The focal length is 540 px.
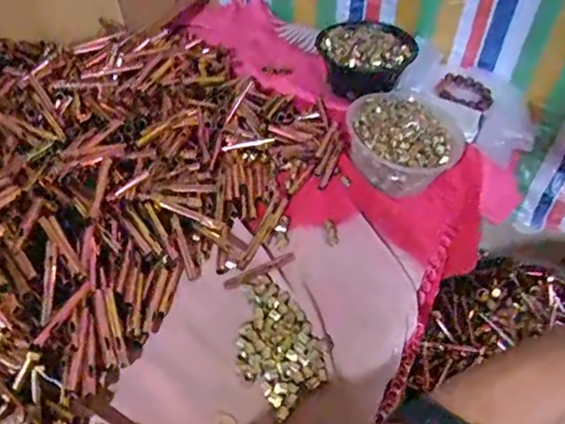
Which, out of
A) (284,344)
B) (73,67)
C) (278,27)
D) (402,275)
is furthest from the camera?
(278,27)

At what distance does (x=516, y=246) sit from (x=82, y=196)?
952mm

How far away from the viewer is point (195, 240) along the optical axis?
0.67 metres

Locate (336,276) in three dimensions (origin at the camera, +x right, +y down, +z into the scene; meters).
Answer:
(0.066, 0.078, 0.661)

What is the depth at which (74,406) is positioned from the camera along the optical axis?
19.71 inches

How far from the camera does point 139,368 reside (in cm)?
54.4

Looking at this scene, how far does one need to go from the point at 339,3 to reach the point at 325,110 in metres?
0.25

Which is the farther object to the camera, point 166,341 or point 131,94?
point 131,94

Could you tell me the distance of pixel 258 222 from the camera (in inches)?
27.77

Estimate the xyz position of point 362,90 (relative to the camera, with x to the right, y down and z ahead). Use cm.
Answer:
(13.0, -19.8, 87.9)

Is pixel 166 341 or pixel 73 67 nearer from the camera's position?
pixel 166 341

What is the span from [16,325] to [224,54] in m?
0.60

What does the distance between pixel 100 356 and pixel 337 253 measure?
30.3cm

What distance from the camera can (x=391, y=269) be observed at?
0.67 m

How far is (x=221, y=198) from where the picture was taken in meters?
0.70

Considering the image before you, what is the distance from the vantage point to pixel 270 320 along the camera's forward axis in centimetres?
59.5

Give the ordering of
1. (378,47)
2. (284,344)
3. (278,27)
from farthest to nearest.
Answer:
(278,27)
(378,47)
(284,344)

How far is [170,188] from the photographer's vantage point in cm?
68.8

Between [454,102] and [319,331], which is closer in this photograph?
[319,331]

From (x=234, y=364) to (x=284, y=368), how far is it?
0.05 meters

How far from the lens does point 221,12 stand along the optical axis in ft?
3.63

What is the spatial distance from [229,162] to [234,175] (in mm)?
21

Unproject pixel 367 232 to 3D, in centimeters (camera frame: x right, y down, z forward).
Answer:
(11.0, 2.7, 69.8)
